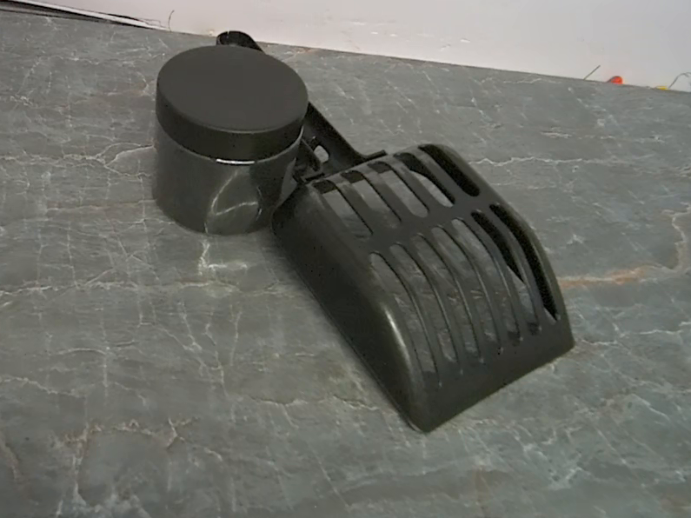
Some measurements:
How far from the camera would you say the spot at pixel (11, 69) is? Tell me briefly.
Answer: Around 31.9 cm.
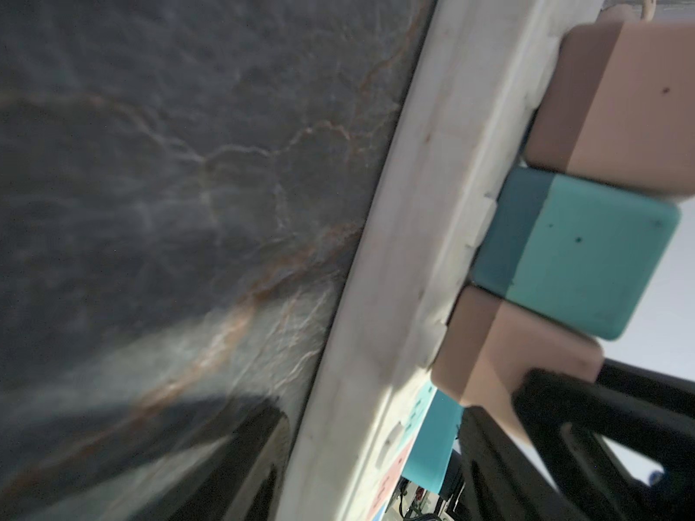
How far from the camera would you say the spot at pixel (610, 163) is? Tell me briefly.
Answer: Around 7.6 cm.
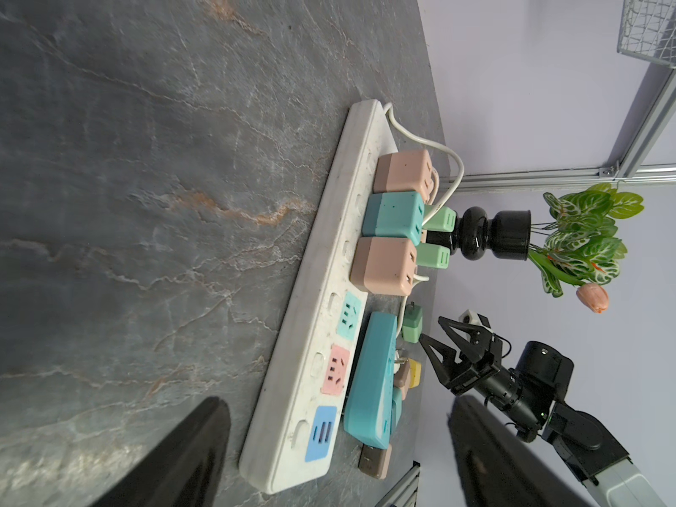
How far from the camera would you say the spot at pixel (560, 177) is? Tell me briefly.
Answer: Around 73.4 cm.
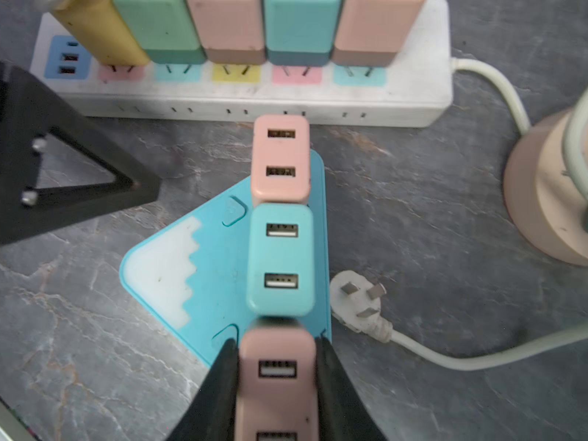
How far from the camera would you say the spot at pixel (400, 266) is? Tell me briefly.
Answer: Around 18.4 cm.
